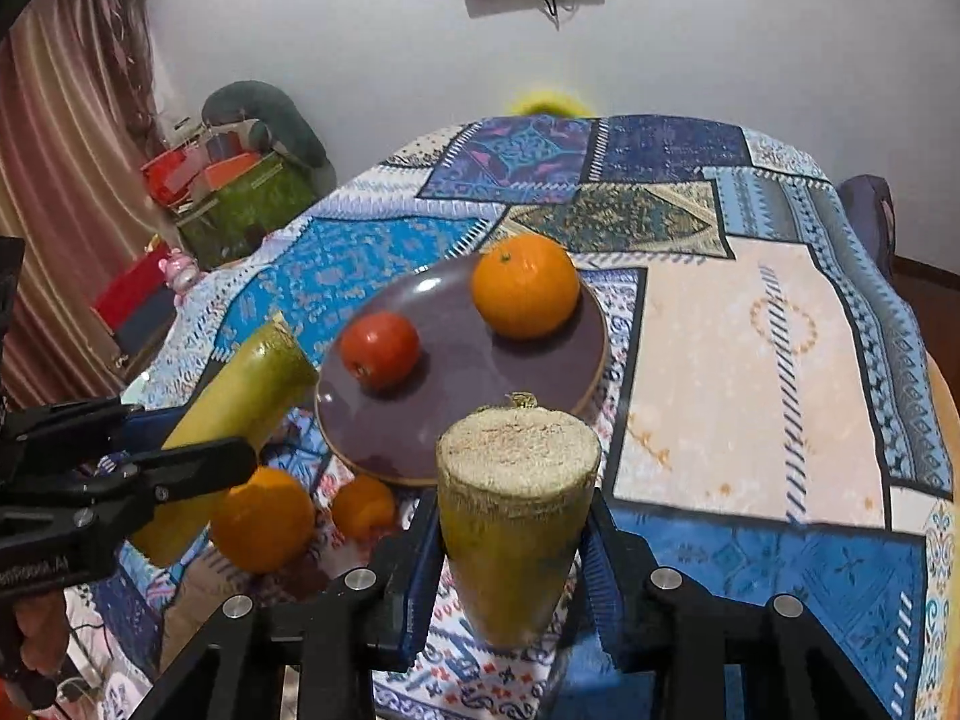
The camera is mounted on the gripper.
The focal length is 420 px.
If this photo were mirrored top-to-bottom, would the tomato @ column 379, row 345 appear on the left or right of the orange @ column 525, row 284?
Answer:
left
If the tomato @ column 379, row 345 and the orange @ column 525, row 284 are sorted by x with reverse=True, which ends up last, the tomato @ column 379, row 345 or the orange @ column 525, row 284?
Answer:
the tomato
